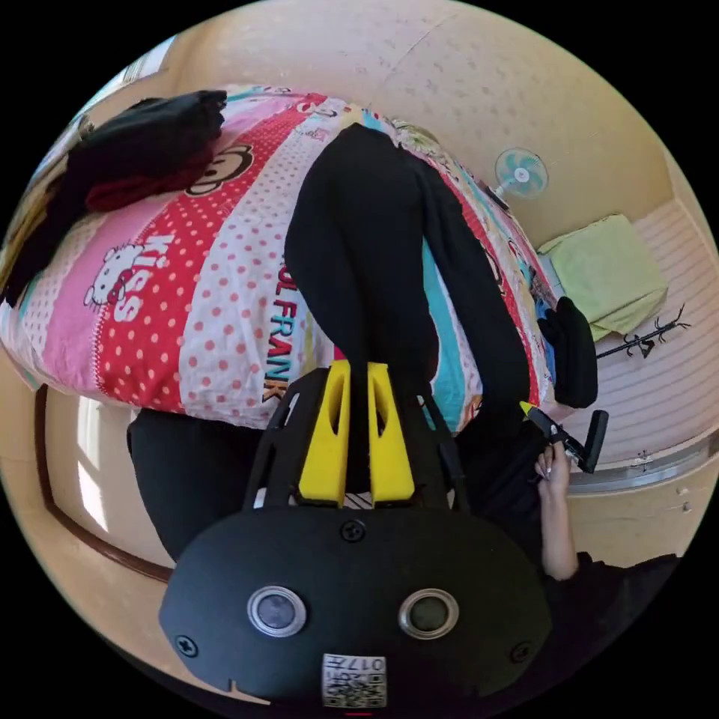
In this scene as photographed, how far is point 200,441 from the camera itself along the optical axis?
0.20m

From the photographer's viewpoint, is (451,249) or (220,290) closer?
(220,290)

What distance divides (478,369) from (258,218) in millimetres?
464

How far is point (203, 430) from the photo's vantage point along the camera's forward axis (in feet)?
0.70

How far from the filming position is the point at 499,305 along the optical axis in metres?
0.49

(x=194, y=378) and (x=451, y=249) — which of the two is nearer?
(x=194, y=378)

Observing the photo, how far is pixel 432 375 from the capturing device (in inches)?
12.34

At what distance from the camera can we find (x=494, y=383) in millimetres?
385

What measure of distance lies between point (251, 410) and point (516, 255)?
49.93 inches

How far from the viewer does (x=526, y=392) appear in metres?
0.44

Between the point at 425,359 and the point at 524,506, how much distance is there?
46.9 centimetres

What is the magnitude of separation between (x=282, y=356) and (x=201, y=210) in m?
0.28

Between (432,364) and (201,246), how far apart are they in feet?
1.23

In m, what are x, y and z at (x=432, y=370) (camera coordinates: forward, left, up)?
(0.316, -0.106, -0.006)

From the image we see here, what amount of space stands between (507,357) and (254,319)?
510 millimetres

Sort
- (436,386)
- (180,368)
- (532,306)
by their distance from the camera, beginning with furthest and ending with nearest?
(532,306)
(436,386)
(180,368)

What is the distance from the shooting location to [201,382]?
7.72 inches

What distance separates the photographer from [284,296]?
24.2 cm

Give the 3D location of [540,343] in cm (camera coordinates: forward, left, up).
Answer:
(63.1, -66.7, 8.7)

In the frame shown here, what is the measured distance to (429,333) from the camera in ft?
1.09

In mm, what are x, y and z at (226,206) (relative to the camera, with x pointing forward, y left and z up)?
(236, 219, 256)

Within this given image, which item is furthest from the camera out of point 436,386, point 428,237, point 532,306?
point 532,306

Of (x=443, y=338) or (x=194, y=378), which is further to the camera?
(x=443, y=338)
